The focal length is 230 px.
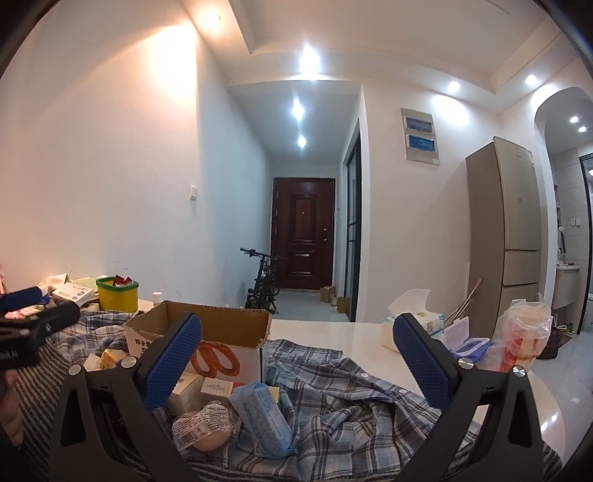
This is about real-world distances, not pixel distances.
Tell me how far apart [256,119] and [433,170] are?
2116 mm

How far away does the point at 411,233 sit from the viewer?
5.173 feet

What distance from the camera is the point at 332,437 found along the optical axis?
0.177 m

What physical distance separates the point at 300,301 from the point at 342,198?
181.1cm

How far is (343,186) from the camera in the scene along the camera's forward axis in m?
3.525

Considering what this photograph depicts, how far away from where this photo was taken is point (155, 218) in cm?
107.0

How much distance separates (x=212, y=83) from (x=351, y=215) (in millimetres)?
2366

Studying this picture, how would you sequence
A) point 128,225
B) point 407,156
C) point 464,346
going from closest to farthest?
point 464,346 → point 128,225 → point 407,156

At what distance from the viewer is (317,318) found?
2802 millimetres

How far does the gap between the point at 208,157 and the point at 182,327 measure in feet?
5.998

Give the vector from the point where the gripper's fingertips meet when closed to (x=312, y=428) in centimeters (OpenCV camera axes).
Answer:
(1.7, 15.7, 5.7)

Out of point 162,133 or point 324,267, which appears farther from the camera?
point 324,267

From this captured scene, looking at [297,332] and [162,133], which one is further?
[162,133]

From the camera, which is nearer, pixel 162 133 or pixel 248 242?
pixel 162 133

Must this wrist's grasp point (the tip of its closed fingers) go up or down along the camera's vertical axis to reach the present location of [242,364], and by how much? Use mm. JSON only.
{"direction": "down", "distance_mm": 103}

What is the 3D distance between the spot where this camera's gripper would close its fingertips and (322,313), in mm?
3040

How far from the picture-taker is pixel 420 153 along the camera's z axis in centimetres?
154.8

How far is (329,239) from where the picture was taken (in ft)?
14.111

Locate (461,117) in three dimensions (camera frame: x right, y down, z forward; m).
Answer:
(1.614, -1.264, 1.491)

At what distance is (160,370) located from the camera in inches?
2.54

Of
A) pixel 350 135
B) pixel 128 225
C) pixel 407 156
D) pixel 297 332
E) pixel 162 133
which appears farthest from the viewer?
pixel 350 135

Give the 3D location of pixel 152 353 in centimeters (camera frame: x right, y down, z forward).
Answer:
(-5.5, 4.1, 6.8)

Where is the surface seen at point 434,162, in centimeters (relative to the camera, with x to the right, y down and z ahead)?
(115.1, -70.5, 153.9)

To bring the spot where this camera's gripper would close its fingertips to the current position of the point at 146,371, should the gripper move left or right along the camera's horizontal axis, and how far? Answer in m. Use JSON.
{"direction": "left", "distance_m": 0.053}

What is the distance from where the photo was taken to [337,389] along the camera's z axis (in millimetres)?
281

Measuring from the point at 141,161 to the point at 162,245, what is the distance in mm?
493

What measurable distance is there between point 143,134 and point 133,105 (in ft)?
0.571
